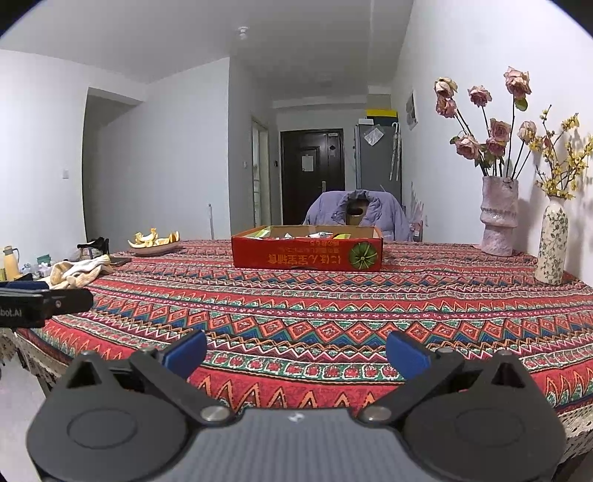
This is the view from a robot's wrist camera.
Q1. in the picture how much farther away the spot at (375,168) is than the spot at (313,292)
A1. 8.6 ft.

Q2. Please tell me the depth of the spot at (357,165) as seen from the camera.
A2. 10.2 ft.

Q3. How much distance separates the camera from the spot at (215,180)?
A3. 9.8 ft.

